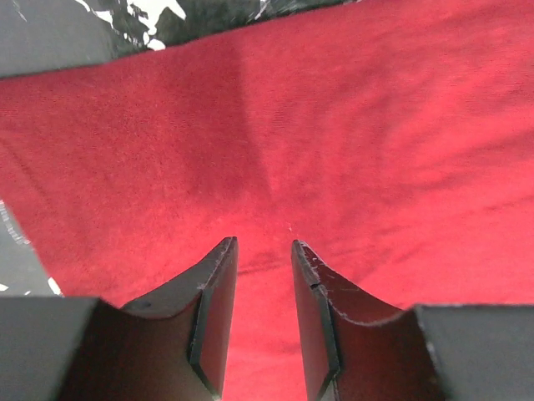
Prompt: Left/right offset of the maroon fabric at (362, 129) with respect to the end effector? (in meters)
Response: With respect to the gripper tips, the lateral displacement of the maroon fabric at (362, 129) is 0.050 meters to the right.

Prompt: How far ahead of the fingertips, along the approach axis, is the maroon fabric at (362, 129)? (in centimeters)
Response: The approach depth from the fingertips to the maroon fabric at (362, 129) is about 5.6 centimeters.

